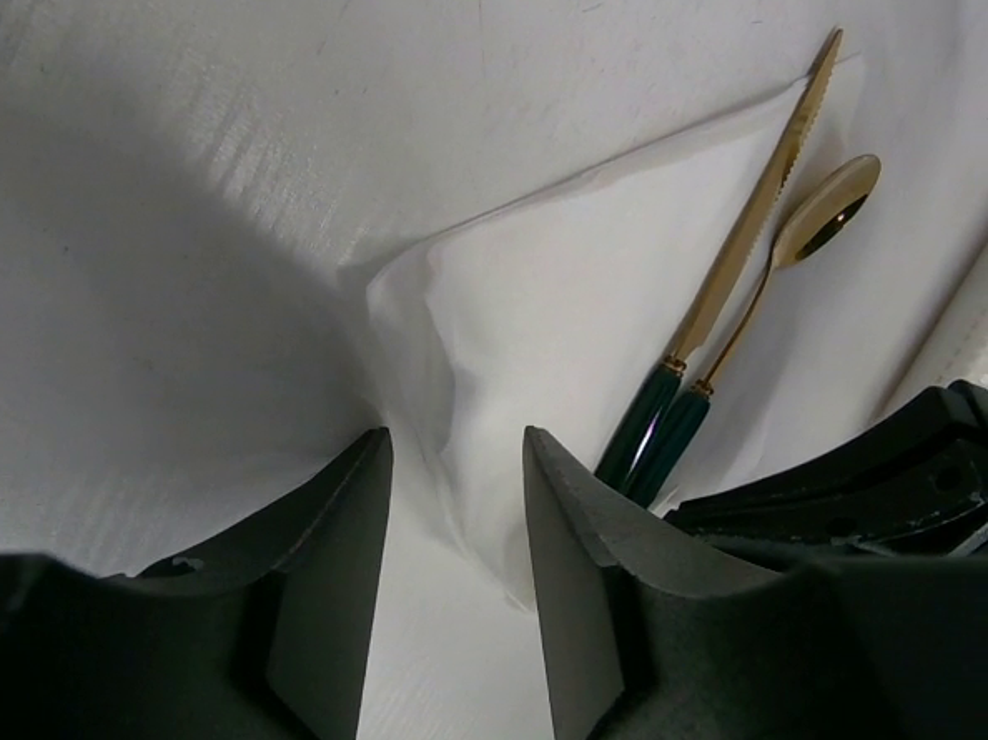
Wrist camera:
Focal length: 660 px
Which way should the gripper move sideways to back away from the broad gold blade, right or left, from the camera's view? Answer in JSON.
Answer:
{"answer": "left"}
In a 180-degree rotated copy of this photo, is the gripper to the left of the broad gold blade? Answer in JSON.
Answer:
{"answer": "no"}
